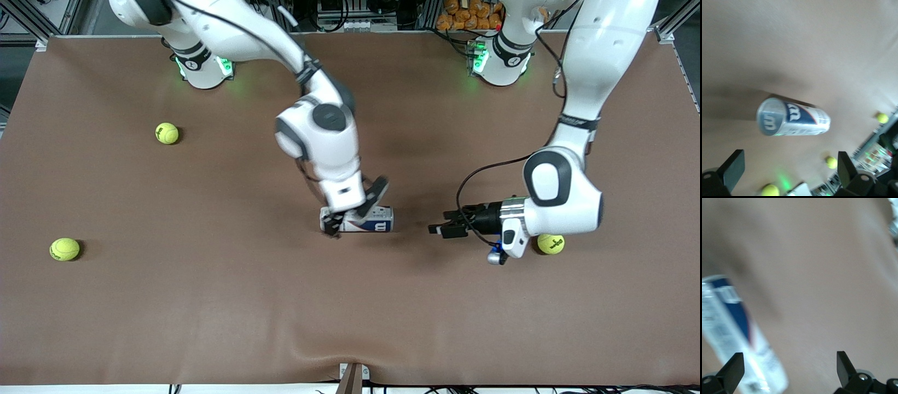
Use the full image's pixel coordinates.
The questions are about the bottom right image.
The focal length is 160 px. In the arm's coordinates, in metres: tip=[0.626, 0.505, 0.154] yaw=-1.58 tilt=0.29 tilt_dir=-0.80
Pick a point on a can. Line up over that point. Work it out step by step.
Can: at (730, 332)
Where the gripper would land: (779, 333)
Gap right in the image ≈ -0.073 m
Gap up in the image ≈ 0.015 m
Image right, in the arm's axes = (cos(yaw), sin(yaw)) = (cos(-1.58), sin(-1.58)) = (-0.009, -1.000)
Image up, in the arm's axes = (-sin(yaw), cos(yaw)) = (1.000, -0.009)
Move = gap right · image right + gap up · image up = -0.073 · (-0.009, -1.000) + 0.015 · (1.000, -0.009) = (0.016, 0.073) m
Target = tip + move = (0.626, 0.505) + (0.016, 0.073) = (0.642, 0.578) m
Length of the move = √(0.016² + 0.073²) = 0.075 m
Lined up already (within 0.02 m)? 0.075 ≥ 0.02, so no
